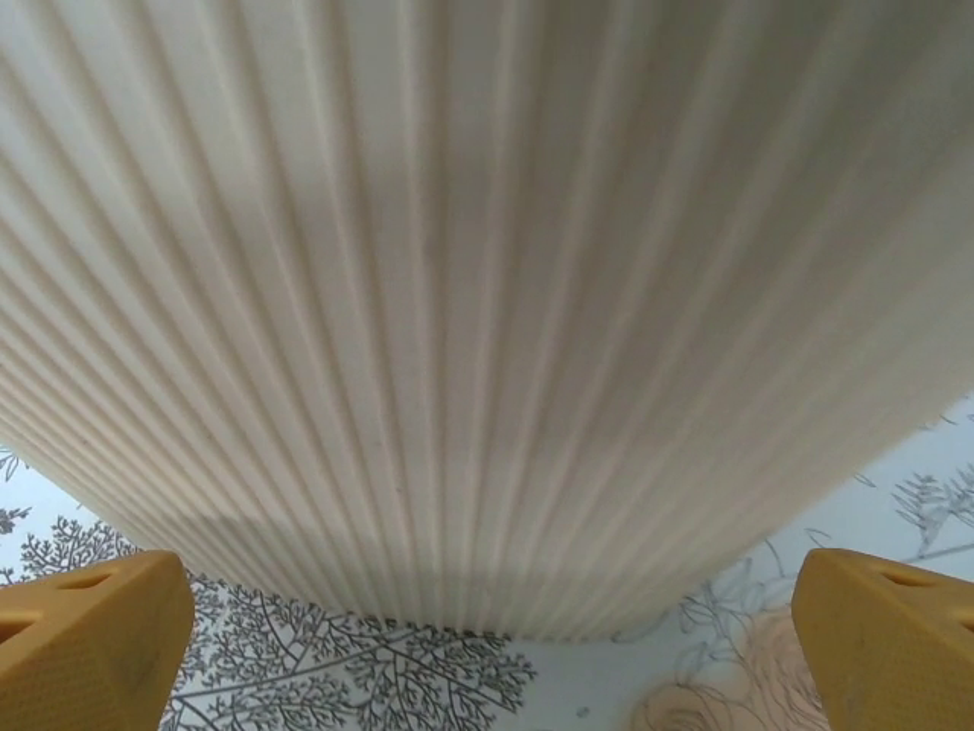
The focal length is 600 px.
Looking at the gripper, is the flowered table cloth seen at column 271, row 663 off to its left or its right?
left

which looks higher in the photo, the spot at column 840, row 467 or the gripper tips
the spot at column 840, row 467

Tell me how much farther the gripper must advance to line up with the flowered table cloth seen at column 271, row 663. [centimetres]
3.4

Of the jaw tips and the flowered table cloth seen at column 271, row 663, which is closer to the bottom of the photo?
the flowered table cloth seen at column 271, row 663

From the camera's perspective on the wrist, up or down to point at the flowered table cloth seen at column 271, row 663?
down

